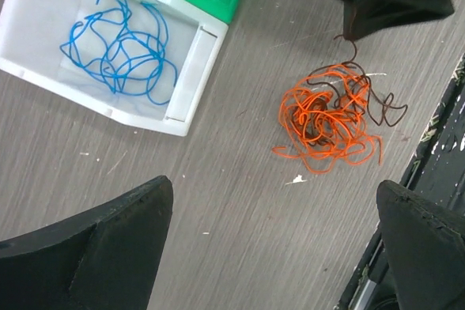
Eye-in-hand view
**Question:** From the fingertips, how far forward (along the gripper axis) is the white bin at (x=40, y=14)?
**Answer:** 21.8 centimeters

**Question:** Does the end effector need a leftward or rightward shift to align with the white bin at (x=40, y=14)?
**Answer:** left

